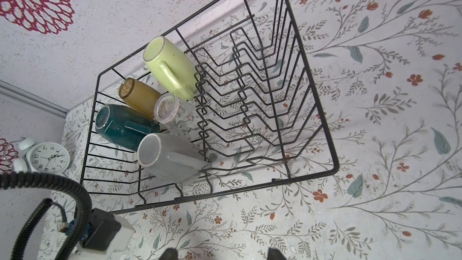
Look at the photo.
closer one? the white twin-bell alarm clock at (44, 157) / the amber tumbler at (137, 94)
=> amber tumbler
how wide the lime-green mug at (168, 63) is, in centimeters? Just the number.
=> 7.4
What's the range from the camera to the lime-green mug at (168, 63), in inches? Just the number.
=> 14.1
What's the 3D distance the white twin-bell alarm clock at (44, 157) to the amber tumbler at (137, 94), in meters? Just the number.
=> 0.423
